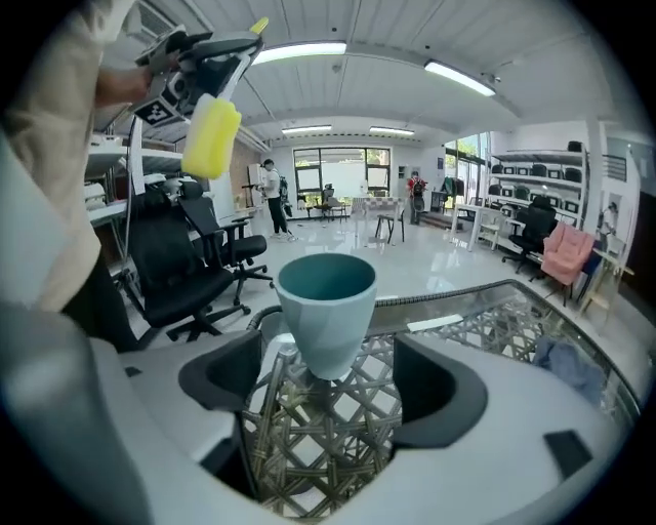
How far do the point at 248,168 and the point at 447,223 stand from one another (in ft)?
18.571

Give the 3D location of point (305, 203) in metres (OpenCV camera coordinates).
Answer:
(-0.733, -1.971, 5.210)

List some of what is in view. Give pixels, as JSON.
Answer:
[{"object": "wicker table", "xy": [483, 318]}, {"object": "teal cup", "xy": [326, 307]}]

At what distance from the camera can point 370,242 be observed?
2.738 metres

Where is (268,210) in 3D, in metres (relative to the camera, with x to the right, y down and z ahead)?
(-1.505, -1.256, 3.720)

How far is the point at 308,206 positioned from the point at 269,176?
8.481 feet

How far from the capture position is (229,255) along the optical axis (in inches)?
44.57

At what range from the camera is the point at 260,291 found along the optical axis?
1.481m

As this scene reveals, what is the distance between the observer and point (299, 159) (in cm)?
462.8

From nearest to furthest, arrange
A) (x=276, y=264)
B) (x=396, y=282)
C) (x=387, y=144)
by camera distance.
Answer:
(x=396, y=282)
(x=276, y=264)
(x=387, y=144)

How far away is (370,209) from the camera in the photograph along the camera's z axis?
2.239 metres

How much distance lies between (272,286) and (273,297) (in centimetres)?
19.1

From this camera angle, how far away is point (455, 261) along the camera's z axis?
1840mm

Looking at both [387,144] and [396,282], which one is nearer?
[396,282]

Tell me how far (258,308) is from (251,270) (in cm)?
53.1

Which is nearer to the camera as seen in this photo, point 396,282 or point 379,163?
point 396,282

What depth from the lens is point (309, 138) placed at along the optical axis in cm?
427.1

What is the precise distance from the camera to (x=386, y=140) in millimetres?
4267
